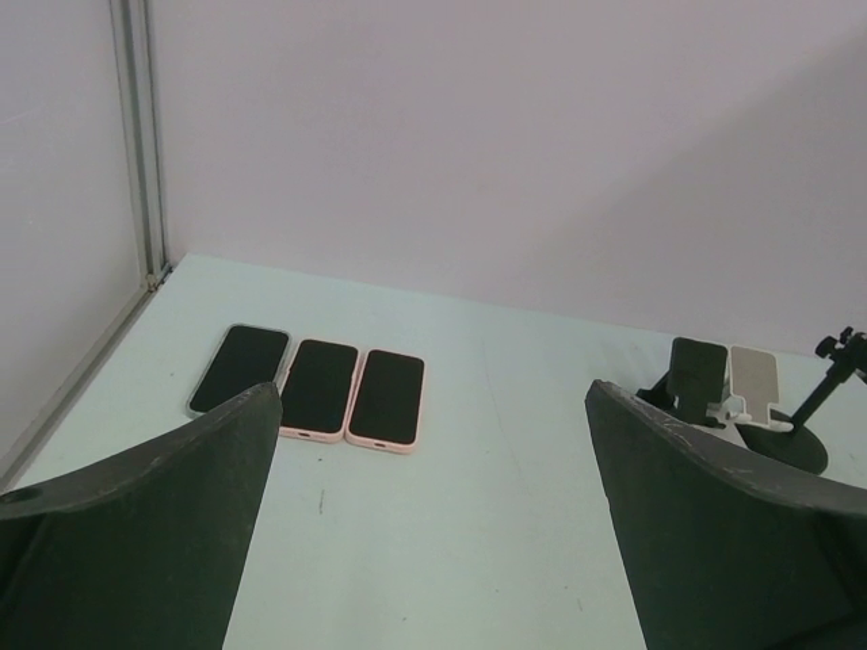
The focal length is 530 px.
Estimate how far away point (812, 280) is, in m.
0.81
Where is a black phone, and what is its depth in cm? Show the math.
Location: (384, 420)
Endpoints: (357, 395), (421, 408)
Size in pixels = sqrt((421 - 357)^2 + (408 - 395)^2) = 65 px
Actual size: about 7.1 cm
Depth = focal length * actual size / size in pixels = 530 * 7.1 / 65 = 57.9 cm
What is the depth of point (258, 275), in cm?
74.2
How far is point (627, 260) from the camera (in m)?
0.78
